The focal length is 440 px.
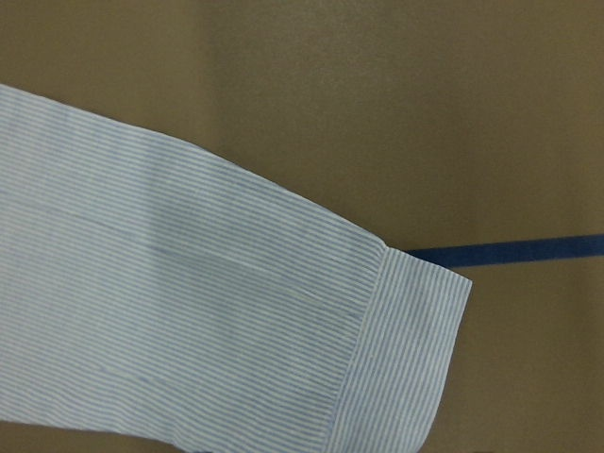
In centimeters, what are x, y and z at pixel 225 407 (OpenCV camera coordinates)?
(-3.8, 8.8, 21.2)

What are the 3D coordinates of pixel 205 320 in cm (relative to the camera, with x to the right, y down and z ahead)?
(-4.8, 4.7, 21.5)

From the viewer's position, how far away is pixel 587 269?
0.202 m

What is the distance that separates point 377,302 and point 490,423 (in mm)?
78

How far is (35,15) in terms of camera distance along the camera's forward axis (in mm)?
220

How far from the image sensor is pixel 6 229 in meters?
0.222

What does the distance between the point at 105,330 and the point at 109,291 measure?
0.020 metres

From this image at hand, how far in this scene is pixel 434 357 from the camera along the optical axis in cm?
20.4

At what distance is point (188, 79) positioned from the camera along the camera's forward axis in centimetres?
21.5

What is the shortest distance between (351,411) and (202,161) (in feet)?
0.458

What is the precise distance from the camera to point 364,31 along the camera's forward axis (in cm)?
20.9

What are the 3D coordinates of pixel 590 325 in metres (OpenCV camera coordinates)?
(0.133, 0.046, 0.202)

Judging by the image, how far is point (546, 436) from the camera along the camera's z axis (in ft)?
0.669

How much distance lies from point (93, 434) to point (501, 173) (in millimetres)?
238

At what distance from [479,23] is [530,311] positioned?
5.42 inches

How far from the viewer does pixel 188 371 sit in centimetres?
21.5

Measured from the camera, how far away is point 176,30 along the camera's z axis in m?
0.215

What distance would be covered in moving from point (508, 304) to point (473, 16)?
136mm
